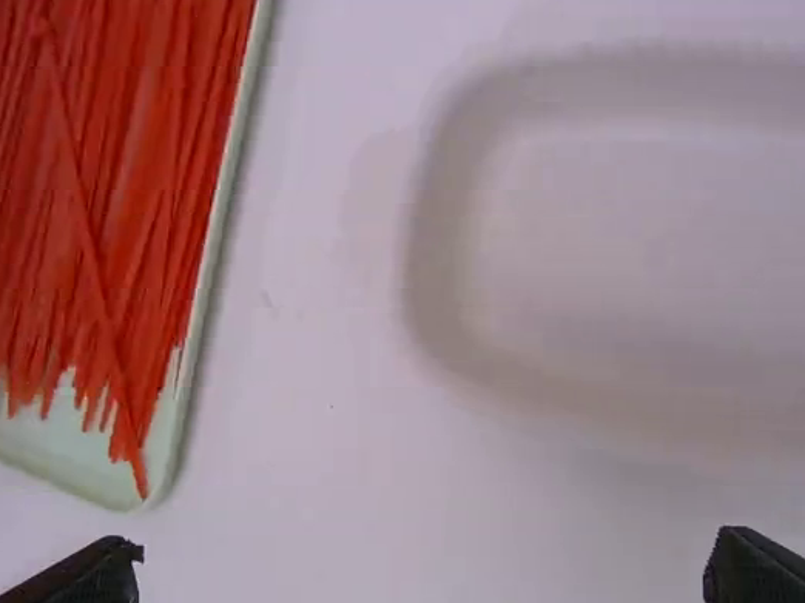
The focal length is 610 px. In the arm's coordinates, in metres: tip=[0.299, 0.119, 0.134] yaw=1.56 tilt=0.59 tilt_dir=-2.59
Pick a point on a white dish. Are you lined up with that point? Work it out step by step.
White dish: pixel (651, 262)
Spot straight below the gripper: (561, 441)
Gap right in the image: about 0.037 m
Gap up in the image: about 0.072 m
Image right, in the arm's axes = (cos(yaw), sin(yaw)) = (cos(1.56), sin(1.56)) = (0.011, 1.000)
Image up, in the arm's axes = (-sin(yaw), cos(yaw)) = (-1.000, 0.011)
Move = gap right * image right + gap up * image up = 0.037 * (0.011, 1.000) + 0.072 * (-1.000, 0.011) = (-0.072, 0.038) m
New position = tip + move = (0.299, 0.119) + (-0.072, 0.038) = (0.227, 0.157) m
Distance to move = sqrt((-0.072)^2 + 0.038^2) = 0.081 m
Lined up (within 0.02 m)? 0.081 >= 0.02, so no
